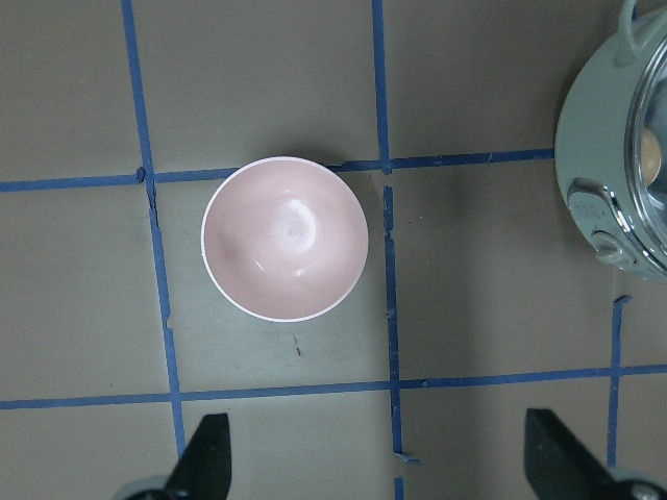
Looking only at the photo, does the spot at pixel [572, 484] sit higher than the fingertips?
No.
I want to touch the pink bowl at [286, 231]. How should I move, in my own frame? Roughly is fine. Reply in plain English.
6 cm to the left, 4 cm up and 33 cm forward, relative to the hand.
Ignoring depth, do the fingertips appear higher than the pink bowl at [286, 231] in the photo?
No.
